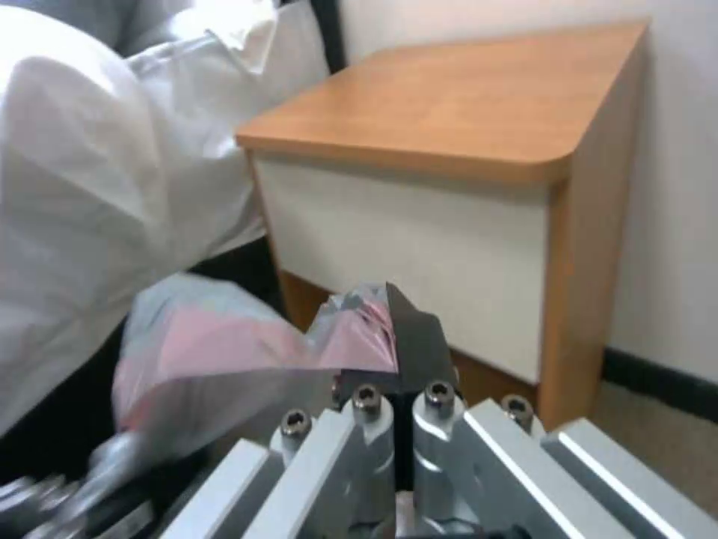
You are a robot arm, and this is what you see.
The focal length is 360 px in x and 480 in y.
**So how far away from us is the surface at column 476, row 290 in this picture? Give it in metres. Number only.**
0.329

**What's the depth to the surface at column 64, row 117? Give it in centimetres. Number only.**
29.7

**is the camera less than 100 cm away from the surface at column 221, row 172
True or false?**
true

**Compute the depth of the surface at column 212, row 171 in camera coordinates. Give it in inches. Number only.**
20.3

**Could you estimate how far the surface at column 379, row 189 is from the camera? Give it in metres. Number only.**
0.353

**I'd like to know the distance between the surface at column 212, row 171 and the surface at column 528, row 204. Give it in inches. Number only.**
16.6

